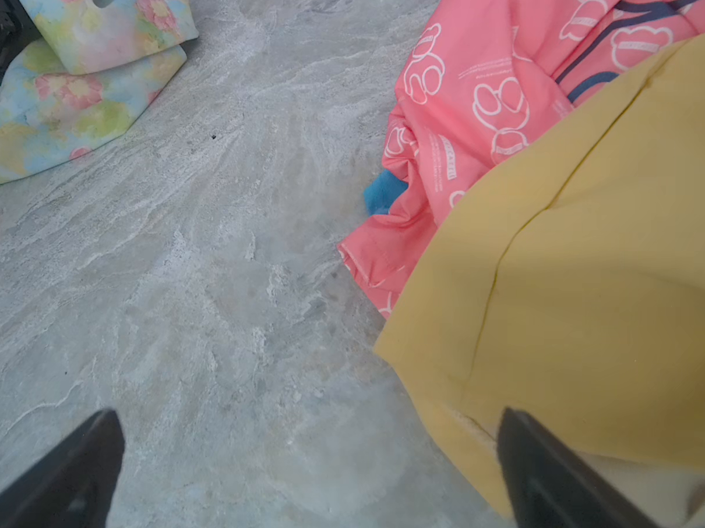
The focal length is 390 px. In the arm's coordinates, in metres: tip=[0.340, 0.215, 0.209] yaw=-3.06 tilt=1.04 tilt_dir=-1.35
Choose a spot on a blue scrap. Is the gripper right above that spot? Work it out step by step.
Blue scrap: pixel (386, 194)
Where the gripper would land: (375, 452)
Gap right in the image: about 0.026 m
Gap up in the image: about 0.173 m
Image right, in the arm's axes = (cos(yaw), sin(yaw)) = (cos(-3.06), sin(-3.06)) = (-0.997, -0.082)
Image up, in the arm's axes = (-sin(yaw), cos(yaw)) = (0.082, -0.997)
Move = gap right * image right + gap up * image up = 0.026 * (-0.997, -0.082) + 0.173 * (0.082, -0.997) = (-0.012, -0.175) m
Goal = tip + move = (0.340, 0.215) + (-0.012, -0.175) = (0.328, 0.040) m
Distance to move = sqrt((-0.012)^2 + (-0.175)^2) = 0.175 m
Lined up (within 0.02 m)? 0.175 >= 0.02, so no
